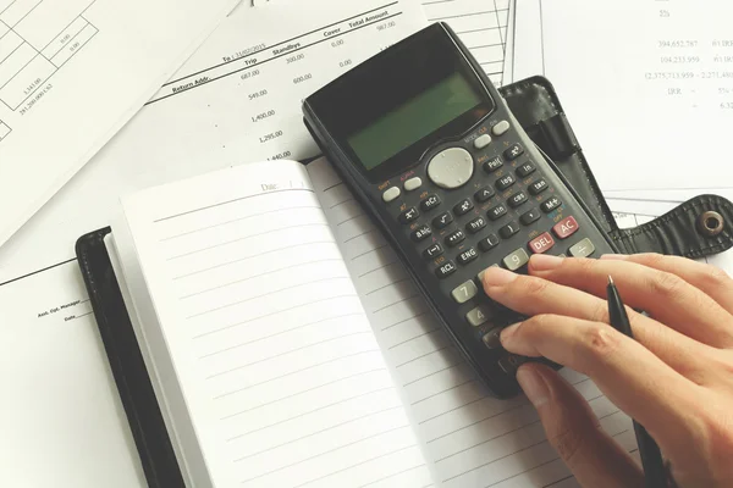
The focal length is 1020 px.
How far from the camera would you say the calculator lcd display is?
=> 45.6 cm
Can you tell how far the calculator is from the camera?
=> 44.6 cm
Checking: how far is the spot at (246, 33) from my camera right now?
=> 49.5 cm
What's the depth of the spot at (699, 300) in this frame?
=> 41.2 cm
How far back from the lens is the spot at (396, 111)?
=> 45.6 cm
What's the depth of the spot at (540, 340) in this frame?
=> 41.0 cm
